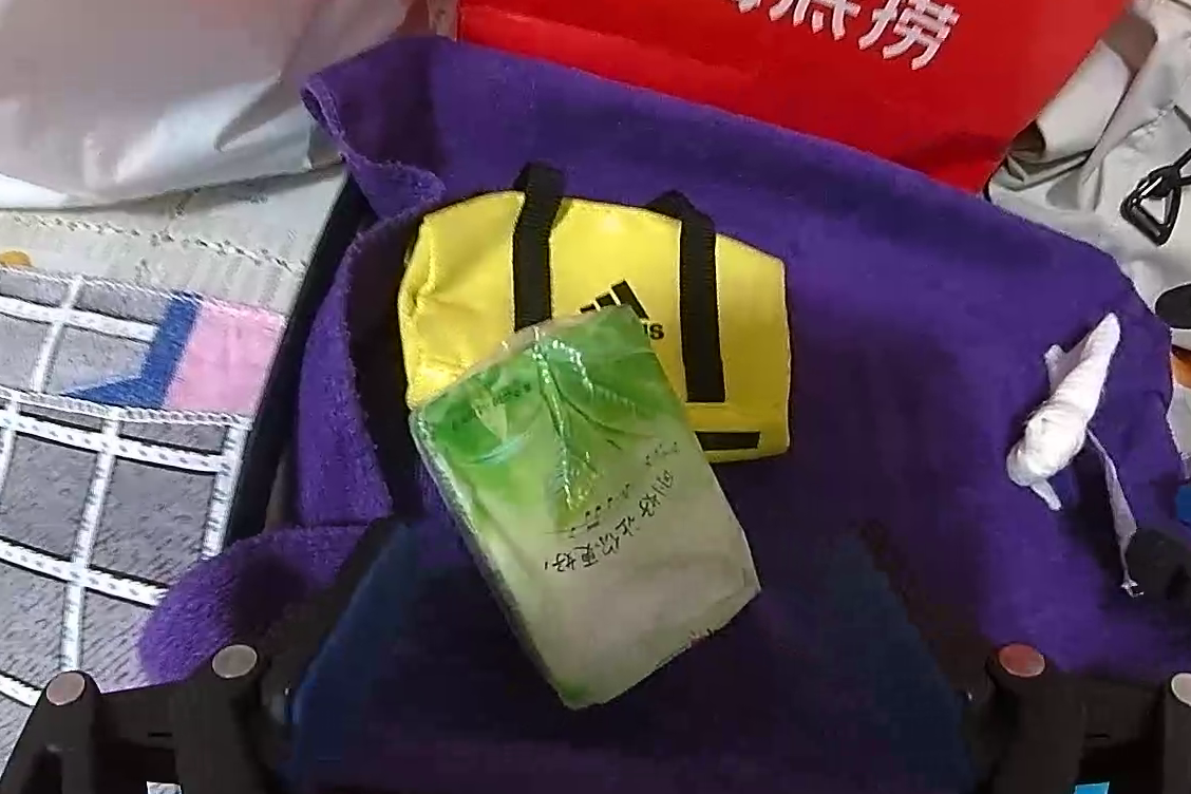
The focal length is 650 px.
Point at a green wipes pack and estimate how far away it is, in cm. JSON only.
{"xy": [564, 455], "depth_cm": 13.0}
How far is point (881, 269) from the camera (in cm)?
24.0
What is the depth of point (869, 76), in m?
0.201
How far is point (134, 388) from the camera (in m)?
0.149
